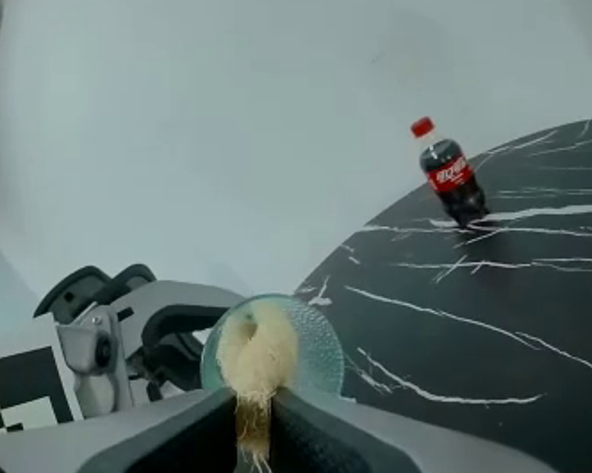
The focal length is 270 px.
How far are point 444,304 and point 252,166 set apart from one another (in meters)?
0.72

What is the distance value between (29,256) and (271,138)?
84.68 inches

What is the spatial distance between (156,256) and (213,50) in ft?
3.15

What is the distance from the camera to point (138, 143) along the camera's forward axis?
0.93 meters

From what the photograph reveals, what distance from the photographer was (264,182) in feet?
2.88

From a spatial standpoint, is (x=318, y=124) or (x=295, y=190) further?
(x=295, y=190)

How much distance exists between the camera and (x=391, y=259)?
1.455ft

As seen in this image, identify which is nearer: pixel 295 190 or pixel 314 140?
pixel 314 140

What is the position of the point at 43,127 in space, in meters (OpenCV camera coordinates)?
(-1.259, -0.596, 0.981)

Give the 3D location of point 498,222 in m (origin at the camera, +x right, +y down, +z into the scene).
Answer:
(0.274, -0.023, 0.332)

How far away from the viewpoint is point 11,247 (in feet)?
4.93

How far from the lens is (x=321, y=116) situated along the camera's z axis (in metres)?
0.73

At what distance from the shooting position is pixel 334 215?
2.843ft

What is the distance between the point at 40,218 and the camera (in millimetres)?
1379

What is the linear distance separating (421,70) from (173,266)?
1.24 m

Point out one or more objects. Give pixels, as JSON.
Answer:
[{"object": "sponge", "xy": [257, 352]}]

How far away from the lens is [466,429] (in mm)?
168

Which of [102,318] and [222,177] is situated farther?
[222,177]
